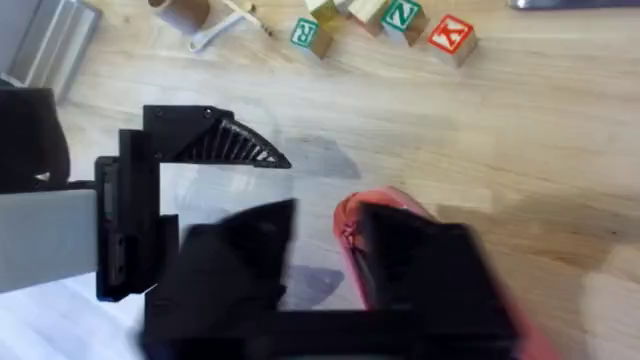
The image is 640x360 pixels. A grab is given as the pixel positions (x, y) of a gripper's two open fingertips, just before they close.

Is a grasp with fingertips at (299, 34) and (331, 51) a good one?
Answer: Yes

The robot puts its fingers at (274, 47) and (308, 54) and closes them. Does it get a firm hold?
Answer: No

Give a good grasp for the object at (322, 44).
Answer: [[285, 60], [346, 23]]

